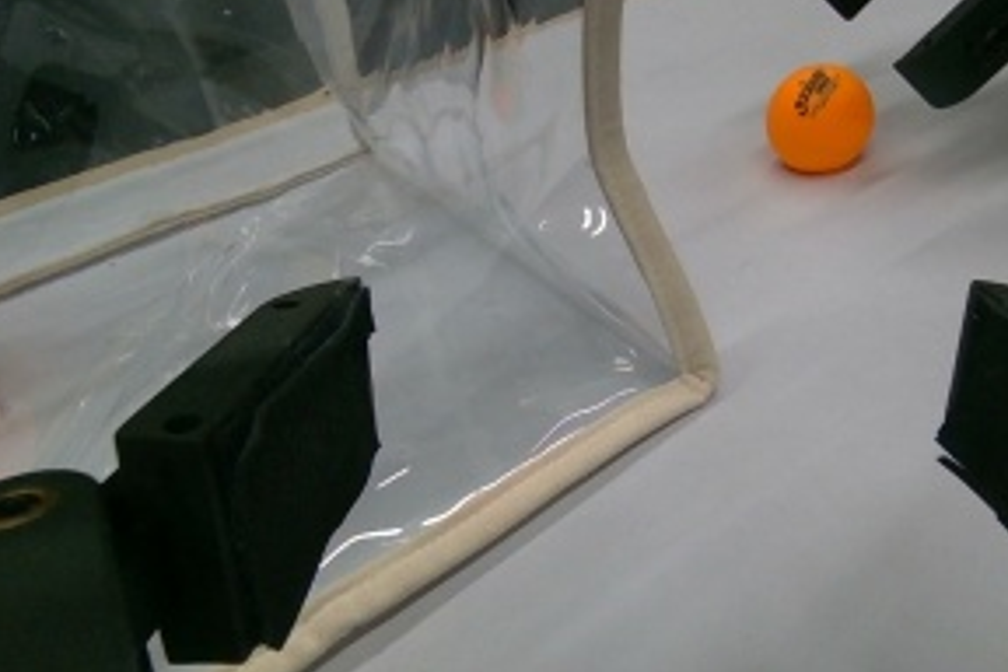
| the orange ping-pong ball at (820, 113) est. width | 1.5 inches. |
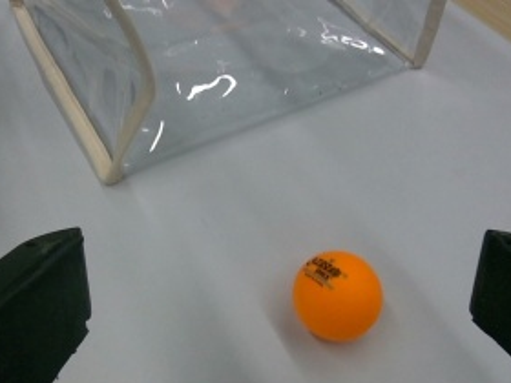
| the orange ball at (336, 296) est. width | 1.5 inches. |
